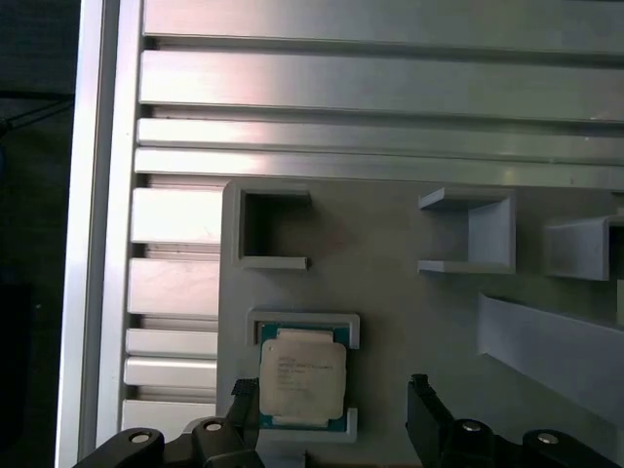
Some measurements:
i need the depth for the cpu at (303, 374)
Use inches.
7.7in
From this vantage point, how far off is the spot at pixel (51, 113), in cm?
99.4cm
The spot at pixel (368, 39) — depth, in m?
0.222m
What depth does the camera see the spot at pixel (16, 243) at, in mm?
1075mm
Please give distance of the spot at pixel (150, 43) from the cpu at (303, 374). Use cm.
20.8cm
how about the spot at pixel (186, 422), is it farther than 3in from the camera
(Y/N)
Y
